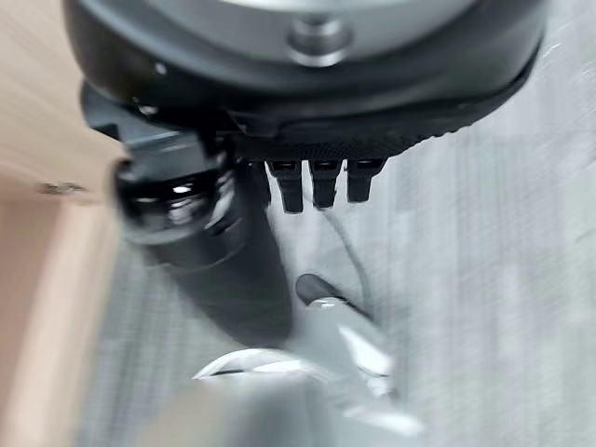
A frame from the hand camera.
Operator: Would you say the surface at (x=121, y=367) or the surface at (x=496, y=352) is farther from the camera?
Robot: the surface at (x=121, y=367)
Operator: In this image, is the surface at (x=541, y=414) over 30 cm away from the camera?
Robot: yes
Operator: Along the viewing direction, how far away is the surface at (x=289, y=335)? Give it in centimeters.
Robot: 14.9 cm
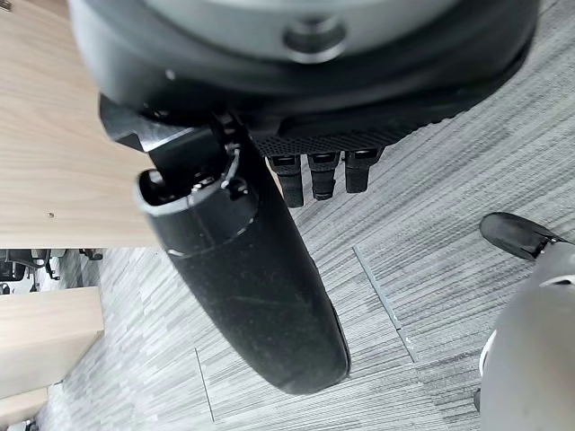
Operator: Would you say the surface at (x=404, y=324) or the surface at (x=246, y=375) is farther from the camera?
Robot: the surface at (x=246, y=375)
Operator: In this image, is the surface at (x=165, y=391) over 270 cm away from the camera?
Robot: no
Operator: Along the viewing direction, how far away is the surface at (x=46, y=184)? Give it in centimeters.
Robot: 43.2 cm
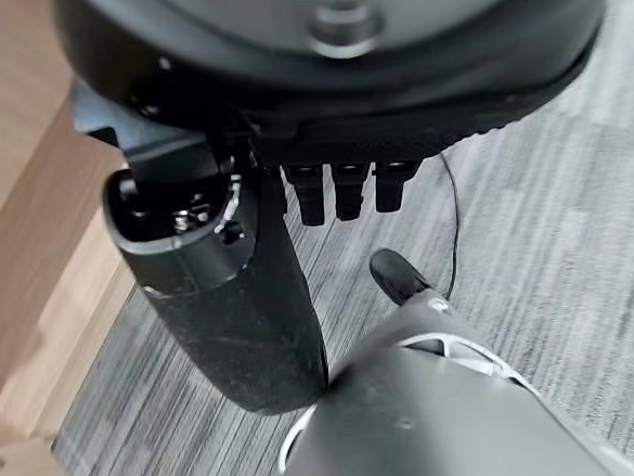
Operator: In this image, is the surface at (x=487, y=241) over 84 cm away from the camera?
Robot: no
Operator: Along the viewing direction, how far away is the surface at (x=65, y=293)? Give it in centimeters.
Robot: 56.5 cm
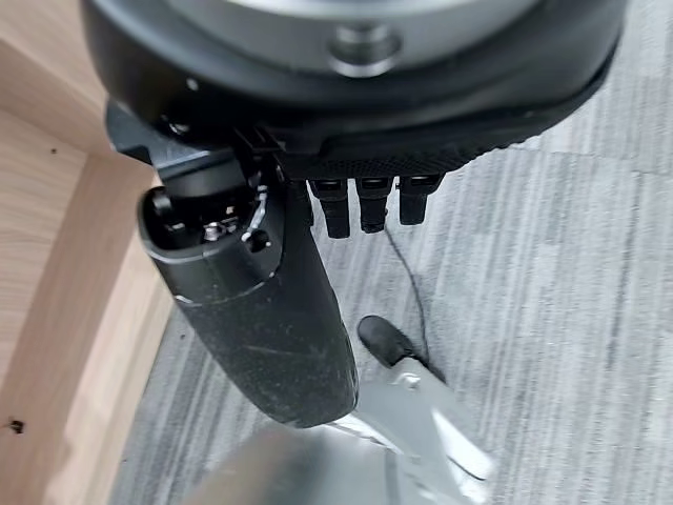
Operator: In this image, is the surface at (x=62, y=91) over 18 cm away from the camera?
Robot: yes
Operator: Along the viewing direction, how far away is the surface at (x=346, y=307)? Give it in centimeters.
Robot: 59.8 cm
